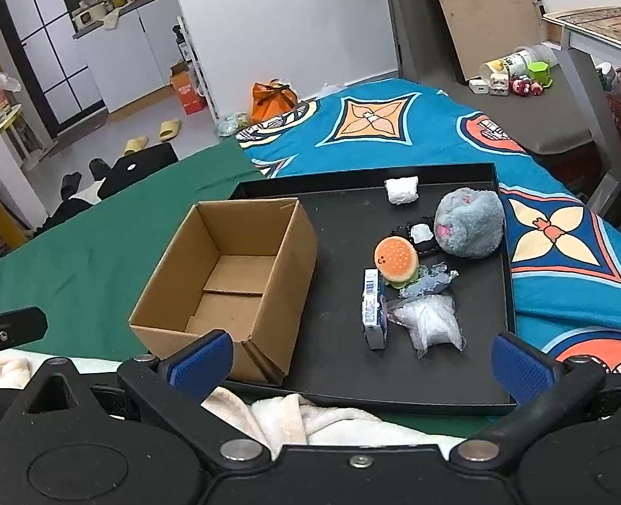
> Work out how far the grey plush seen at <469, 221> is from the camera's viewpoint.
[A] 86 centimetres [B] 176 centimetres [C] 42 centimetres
C
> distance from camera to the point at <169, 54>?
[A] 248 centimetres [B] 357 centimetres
A
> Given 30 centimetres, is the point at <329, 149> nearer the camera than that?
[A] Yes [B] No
B
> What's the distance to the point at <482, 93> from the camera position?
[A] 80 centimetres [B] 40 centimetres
A
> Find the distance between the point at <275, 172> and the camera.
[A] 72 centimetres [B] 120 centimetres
A
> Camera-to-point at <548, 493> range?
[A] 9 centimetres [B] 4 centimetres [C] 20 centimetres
B
